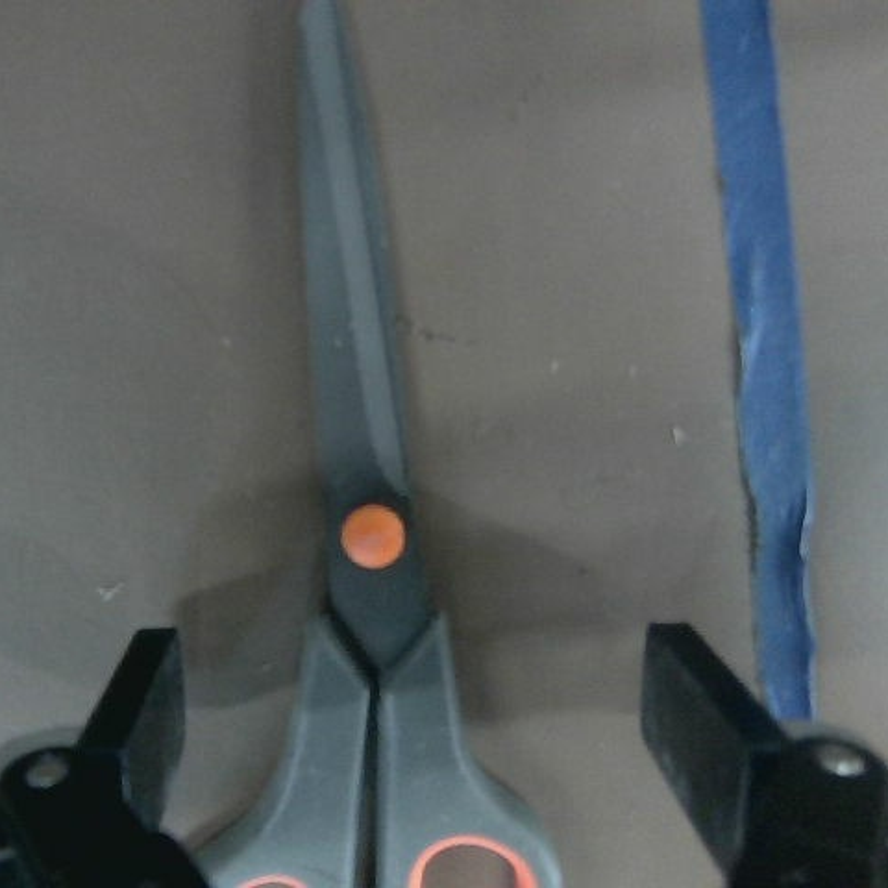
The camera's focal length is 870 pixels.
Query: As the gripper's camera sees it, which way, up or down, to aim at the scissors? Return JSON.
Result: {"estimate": "down"}
